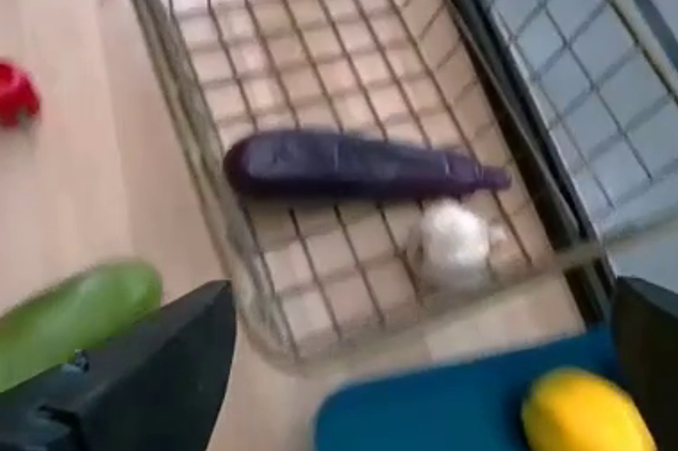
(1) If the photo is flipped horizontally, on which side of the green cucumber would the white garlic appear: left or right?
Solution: Left.
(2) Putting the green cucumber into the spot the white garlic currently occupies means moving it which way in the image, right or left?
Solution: Right.
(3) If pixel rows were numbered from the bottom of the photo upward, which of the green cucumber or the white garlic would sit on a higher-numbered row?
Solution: The white garlic.
